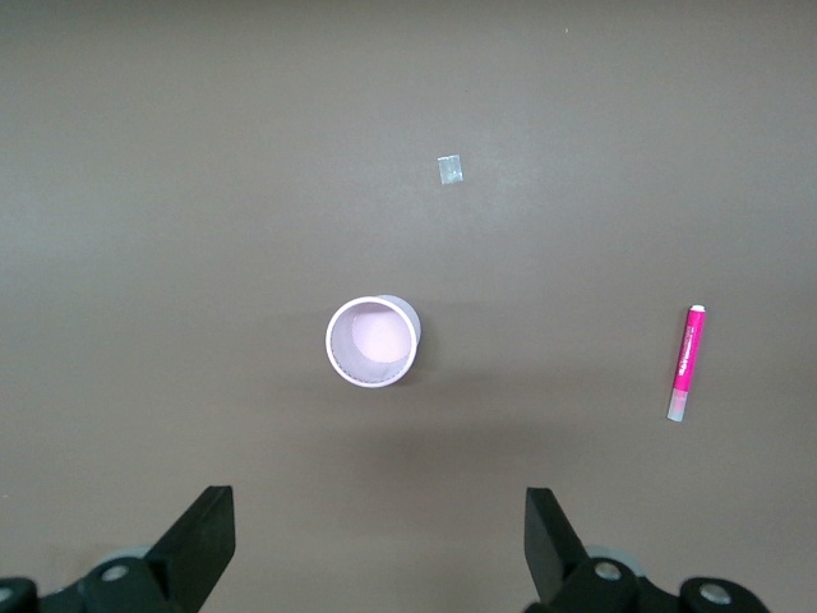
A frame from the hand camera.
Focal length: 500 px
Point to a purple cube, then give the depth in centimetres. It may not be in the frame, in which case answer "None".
None
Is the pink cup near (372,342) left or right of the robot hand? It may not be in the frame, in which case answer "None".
Hmm, left.
